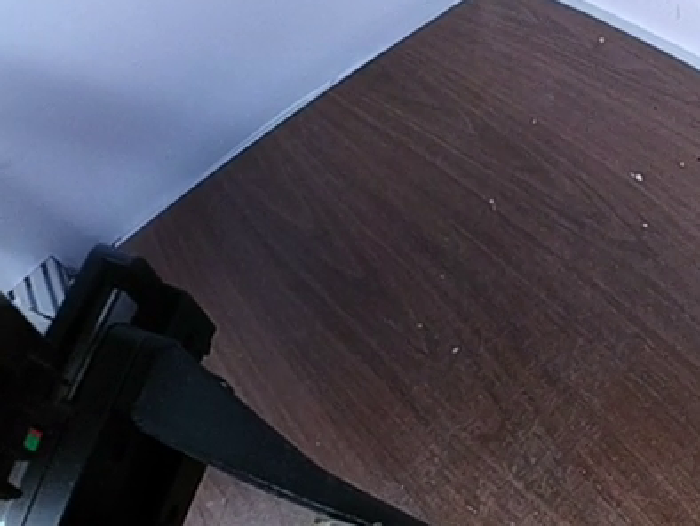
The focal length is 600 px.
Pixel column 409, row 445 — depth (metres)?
0.44 m.

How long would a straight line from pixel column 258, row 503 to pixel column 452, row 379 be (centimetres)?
18 cm.

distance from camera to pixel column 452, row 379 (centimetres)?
46 cm.

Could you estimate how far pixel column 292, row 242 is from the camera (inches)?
23 in.

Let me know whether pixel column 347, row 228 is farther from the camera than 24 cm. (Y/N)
Y.

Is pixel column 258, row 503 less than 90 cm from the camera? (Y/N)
Y.

